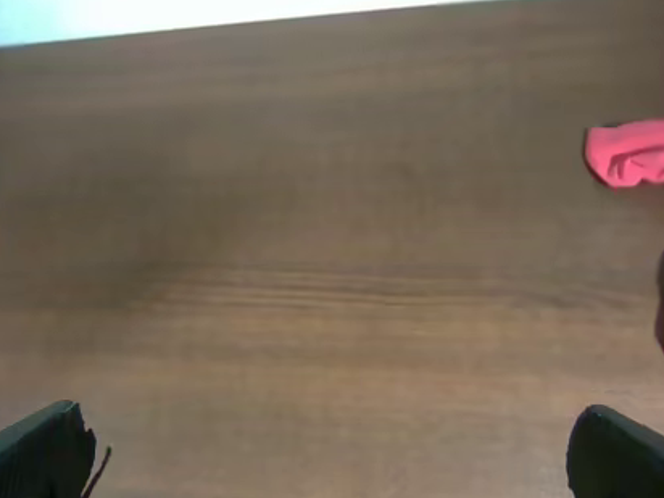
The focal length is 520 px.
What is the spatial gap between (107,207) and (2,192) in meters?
0.154

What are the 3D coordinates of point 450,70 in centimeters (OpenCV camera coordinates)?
(14.2, -21.5, 62.4)

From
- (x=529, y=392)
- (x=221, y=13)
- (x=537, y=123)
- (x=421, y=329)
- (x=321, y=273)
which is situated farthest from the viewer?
(x=221, y=13)

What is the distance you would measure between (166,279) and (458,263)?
301 mm

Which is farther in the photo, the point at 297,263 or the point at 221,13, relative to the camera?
the point at 221,13

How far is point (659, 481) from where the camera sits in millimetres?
72

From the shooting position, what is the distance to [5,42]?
2.556ft

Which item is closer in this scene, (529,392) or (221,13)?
(529,392)

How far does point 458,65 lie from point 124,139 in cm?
42.3

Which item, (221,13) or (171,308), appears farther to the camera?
(221,13)

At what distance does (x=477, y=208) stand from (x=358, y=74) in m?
0.236

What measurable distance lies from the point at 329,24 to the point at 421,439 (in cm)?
52.8

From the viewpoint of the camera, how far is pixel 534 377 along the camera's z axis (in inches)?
17.81

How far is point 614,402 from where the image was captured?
0.434 meters

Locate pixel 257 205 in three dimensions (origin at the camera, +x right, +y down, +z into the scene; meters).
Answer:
(-0.083, -0.048, 0.577)

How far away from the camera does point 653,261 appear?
48.2 cm

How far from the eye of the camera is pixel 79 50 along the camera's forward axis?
29.44 inches

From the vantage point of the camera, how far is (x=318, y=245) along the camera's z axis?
543 mm

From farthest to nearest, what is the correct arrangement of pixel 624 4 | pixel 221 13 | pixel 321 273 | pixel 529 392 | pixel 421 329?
pixel 221 13, pixel 624 4, pixel 321 273, pixel 421 329, pixel 529 392

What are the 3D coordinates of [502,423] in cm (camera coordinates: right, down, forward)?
(14.2, 14.5, 44.0)

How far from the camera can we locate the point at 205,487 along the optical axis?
1.485ft

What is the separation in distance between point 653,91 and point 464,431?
16.70 inches

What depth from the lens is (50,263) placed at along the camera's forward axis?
0.584m
